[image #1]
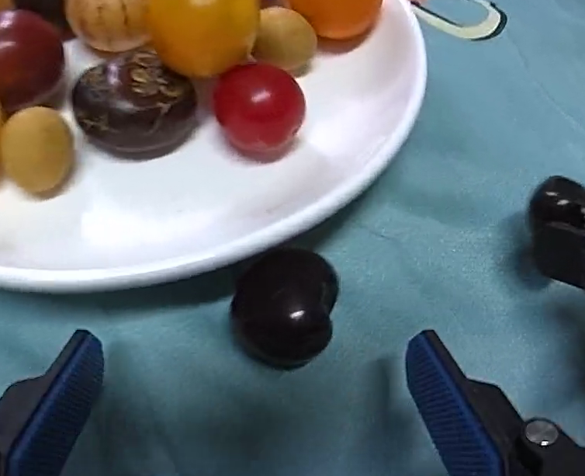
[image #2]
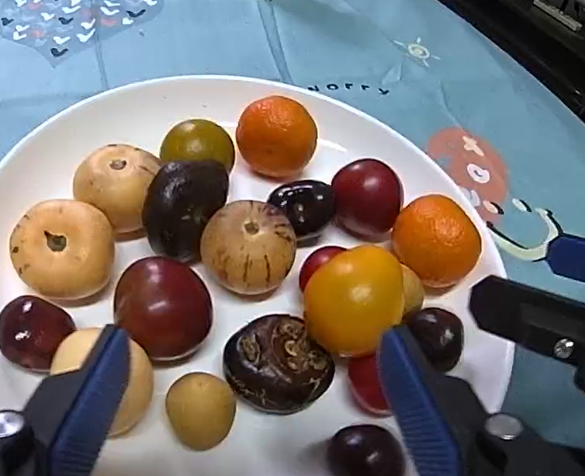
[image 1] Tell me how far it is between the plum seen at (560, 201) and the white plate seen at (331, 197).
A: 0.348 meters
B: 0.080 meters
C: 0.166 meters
B: 0.080 meters
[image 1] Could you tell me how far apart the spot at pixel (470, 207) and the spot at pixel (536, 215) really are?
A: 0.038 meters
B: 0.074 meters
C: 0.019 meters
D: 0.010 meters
A: 0.038 meters
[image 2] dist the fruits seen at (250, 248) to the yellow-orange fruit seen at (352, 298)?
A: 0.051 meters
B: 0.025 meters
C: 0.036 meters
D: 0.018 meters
A: 0.051 meters
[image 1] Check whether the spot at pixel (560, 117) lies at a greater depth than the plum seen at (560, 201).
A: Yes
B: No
A: Yes
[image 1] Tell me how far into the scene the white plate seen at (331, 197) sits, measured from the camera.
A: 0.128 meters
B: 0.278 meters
A: 0.128 meters
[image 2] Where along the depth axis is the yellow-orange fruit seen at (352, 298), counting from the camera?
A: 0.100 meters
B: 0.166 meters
B: 0.166 meters
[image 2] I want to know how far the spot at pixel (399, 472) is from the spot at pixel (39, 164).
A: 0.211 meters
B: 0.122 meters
A: 0.211 meters
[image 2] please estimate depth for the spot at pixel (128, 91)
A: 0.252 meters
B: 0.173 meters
A: 0.252 meters
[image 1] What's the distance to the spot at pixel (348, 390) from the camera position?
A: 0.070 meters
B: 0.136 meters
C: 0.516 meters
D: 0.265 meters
B: 0.136 meters
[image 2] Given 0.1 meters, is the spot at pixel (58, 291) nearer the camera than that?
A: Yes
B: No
B: No
